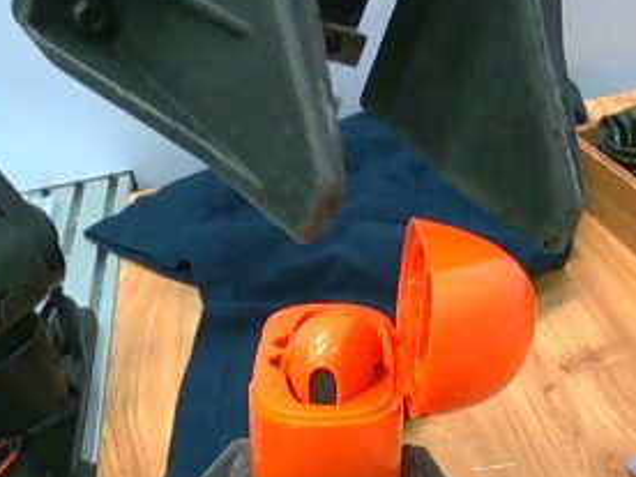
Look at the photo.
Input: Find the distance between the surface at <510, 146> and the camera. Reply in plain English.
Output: 19.4 cm or so.
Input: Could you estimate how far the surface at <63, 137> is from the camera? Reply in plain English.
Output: The surface at <63, 137> sits about 78.7 cm away.
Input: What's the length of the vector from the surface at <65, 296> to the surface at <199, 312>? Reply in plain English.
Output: Close to 8.7 cm.
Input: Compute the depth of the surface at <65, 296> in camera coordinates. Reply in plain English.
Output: Estimated at 59.4 cm.
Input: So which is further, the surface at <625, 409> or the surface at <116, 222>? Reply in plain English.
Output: The more distant is the surface at <116, 222>.
